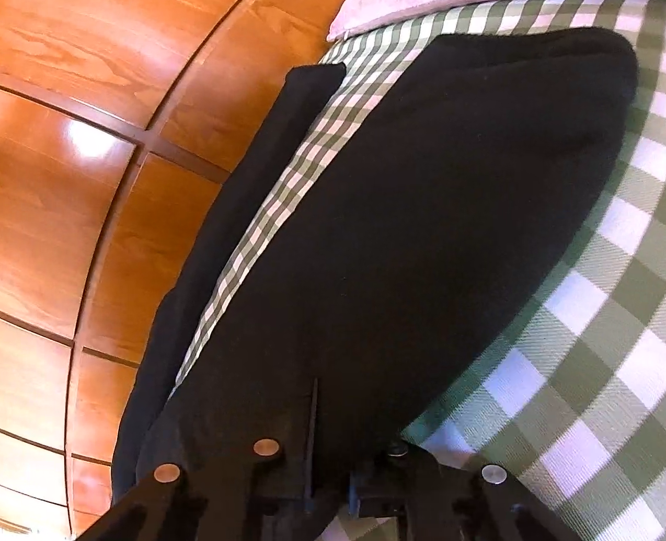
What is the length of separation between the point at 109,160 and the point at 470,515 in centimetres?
54.1

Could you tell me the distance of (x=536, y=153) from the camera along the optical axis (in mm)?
84

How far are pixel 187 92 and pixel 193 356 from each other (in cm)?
37.4

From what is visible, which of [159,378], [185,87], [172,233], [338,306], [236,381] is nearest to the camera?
[338,306]

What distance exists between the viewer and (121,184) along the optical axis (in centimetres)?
40.1

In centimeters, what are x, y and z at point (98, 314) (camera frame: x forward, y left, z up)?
(45.6, 41.8, -7.0)

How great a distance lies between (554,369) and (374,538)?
82mm

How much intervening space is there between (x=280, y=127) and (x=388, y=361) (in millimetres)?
293

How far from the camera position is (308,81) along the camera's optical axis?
0.309 meters

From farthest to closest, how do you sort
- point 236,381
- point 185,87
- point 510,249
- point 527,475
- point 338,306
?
point 185,87 > point 236,381 > point 338,306 > point 510,249 > point 527,475

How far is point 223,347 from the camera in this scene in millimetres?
206

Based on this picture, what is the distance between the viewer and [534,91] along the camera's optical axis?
0.296 feet

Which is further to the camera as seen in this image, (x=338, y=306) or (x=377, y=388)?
(x=338, y=306)

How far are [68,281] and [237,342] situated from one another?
0.448 metres

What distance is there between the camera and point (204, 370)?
0.711 feet

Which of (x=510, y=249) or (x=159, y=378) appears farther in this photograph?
(x=159, y=378)

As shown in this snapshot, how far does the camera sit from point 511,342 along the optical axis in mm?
82

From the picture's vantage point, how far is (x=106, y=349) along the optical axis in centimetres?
48.7

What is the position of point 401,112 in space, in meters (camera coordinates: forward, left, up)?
(0.152, -0.036, 0.084)

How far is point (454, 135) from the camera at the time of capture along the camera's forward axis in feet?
0.379

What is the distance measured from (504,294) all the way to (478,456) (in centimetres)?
4.7

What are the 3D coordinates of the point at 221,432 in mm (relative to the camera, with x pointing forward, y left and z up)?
(156, 63, -90)

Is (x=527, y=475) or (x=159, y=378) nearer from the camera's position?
(x=527, y=475)
